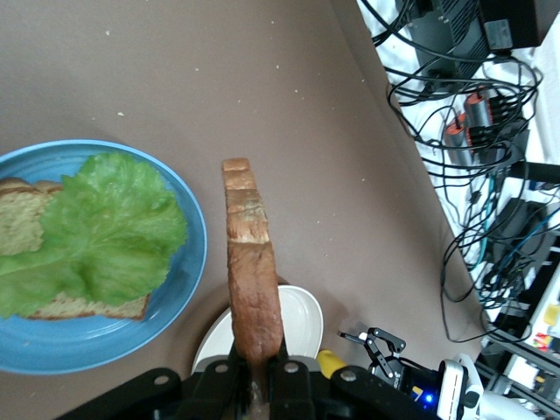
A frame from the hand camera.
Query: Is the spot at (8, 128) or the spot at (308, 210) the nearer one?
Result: spot at (8, 128)
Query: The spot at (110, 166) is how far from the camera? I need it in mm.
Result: 255
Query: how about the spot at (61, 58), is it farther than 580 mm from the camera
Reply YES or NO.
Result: NO
